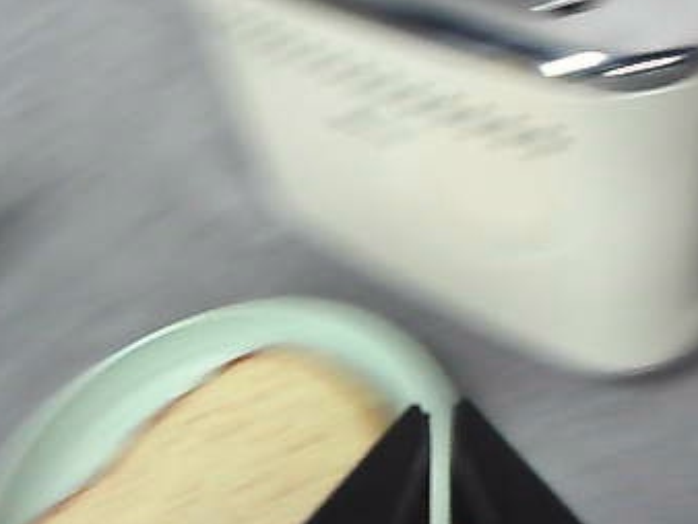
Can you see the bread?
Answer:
Yes
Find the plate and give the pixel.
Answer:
29,469
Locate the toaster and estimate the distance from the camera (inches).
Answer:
461,172, 13.4 inches
